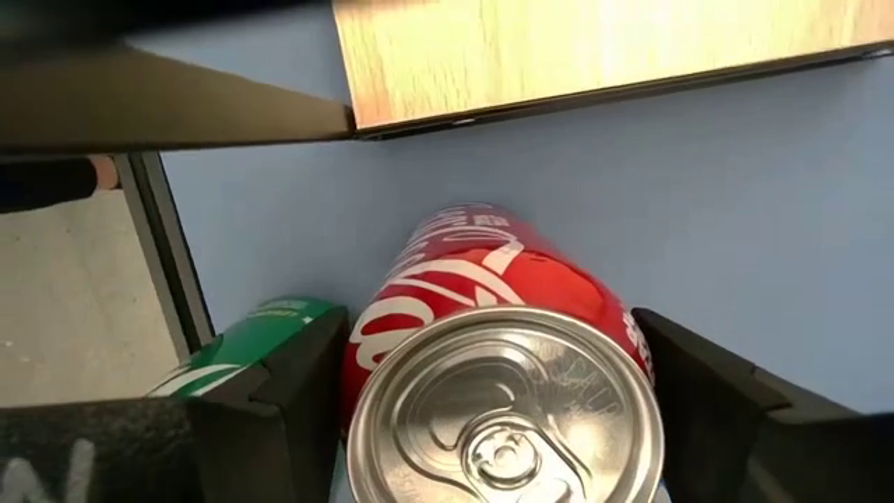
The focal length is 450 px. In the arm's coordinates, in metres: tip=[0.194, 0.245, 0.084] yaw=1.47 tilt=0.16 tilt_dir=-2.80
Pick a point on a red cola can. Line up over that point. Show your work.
Red cola can: at (488, 377)
Going straight down, the gripper lands at: (496, 330)
Offset right in the image ~ -0.003 m
Offset up in the image ~ 0.006 m, ignoring height (the point only appears below the landing spot because of the viewpoint)
Image right, in the arm's axes = (cos(yaw), sin(yaw)) = (cos(1.47), sin(1.47)) = (0.101, 0.995)
Image up, in the arm's axes = (-sin(yaw), cos(yaw)) = (-0.995, 0.101)
Move = offset right * image right + offset up * image up = -0.003 * (0.101, 0.995) + 0.006 * (-0.995, 0.101) = (-0.006, -0.002) m
Target = tip + move = (0.194, 0.245) + (-0.006, -0.002) = (0.188, 0.243) m
Length of the move = sqrt((-0.006)**2 + (-0.002)**2) = 0.006 m
Lined up before moving (within 0.02 m)? 0.006 < 0.02, so yes
